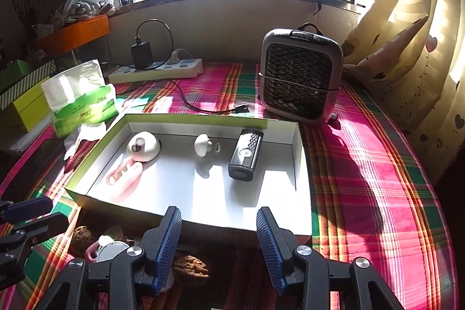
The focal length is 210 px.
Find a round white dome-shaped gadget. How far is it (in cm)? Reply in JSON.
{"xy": [143, 148], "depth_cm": 24.4}
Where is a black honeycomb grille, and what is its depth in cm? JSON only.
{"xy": [302, 66], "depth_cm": 23.4}
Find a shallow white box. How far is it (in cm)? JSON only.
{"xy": [219, 206], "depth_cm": 19.7}
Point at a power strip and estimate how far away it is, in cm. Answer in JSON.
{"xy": [189, 68], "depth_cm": 43.4}
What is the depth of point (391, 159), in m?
0.224
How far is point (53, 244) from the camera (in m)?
0.165
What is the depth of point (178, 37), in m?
0.547
